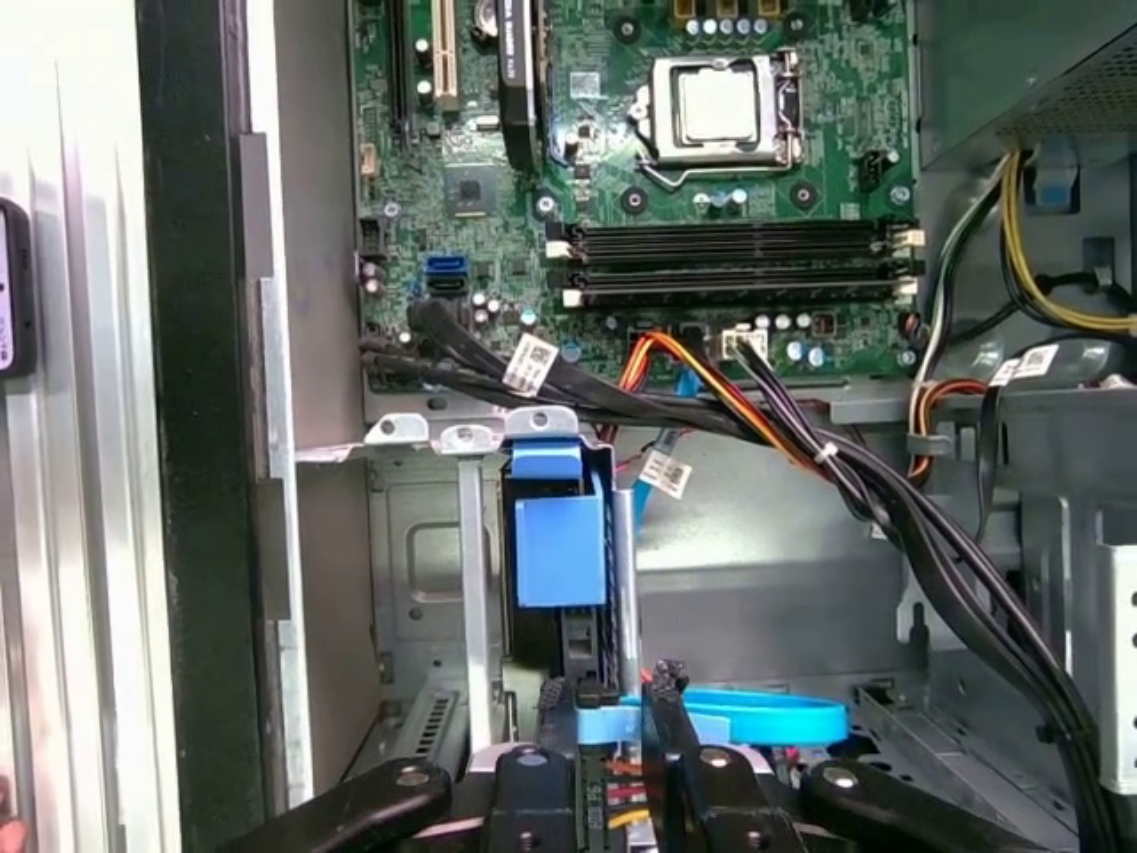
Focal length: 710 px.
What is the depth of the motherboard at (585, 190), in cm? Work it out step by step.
True size: about 24.3 cm
Opposite edges: (359, 190), (914, 190)
Size in pixels = 914 - 359 = 555 px
Distance from the camera = focal length * true size / size in pixels = 710 * 24.3 / 555 = 31.1 cm
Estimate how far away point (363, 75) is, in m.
0.301
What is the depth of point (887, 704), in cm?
31.6
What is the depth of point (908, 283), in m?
0.290
